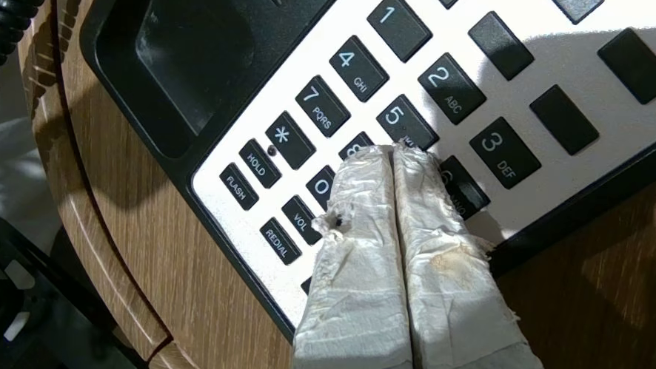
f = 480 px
From this vantage point, how far off is the point at [66, 69]?
A: 18.7 inches B: 2.0 inches C: 8.9 inches D: 4.2 inches
C
So how far away from us is the keys at [360, 69] in this picture?
A: 4.8 inches B: 2.3 inches
A
Looking from the camera, how much further away is the point at [78, 213] than the point at [559, 118]?
A: 3.0 inches B: 1.8 inches C: 5.0 inches D: 8.4 inches
C
need distance the point at [540, 172] to the keys at [360, 69]
A: 1.0 inches B: 2.0 inches C: 4.0 inches
B
Estimate, in the real 3D scene, the distance from the point at [66, 69] to the point at [528, 300].
A: 16.1 inches B: 8.7 inches C: 30.0 inches
B
need distance the point at [75, 191] to the point at [78, 213]
[inches]
0.4 inches
